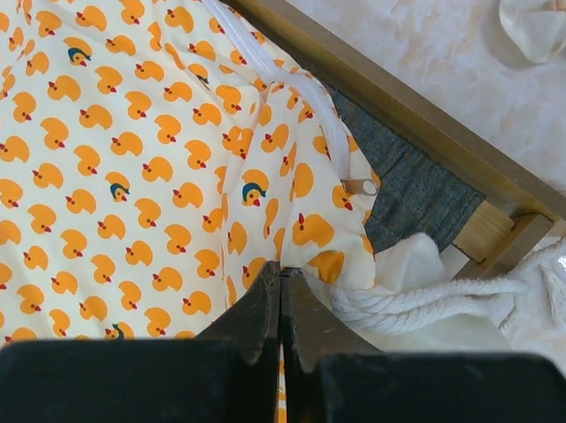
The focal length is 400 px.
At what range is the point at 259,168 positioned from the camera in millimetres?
194

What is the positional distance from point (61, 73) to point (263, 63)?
11.3cm

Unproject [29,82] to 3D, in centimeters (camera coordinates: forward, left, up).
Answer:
(22.0, 14.0, 7.1)

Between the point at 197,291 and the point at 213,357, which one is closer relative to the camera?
the point at 213,357

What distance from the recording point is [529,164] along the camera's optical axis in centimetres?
29.9

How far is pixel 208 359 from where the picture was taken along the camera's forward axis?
33mm

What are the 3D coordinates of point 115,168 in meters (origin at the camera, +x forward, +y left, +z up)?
(0.229, 0.095, 0.025)

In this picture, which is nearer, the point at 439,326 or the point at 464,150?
the point at 439,326

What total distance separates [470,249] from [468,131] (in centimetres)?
6.8

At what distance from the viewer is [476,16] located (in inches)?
12.42

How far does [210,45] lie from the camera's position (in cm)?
23.8

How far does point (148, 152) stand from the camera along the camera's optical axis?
0.756ft

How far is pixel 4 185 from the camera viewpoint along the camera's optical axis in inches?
8.65

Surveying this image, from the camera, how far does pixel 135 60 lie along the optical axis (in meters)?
0.238

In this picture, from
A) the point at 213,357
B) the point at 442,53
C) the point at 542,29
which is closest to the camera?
the point at 213,357

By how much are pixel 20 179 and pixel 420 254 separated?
21.1cm

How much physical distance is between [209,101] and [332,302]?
0.149 m
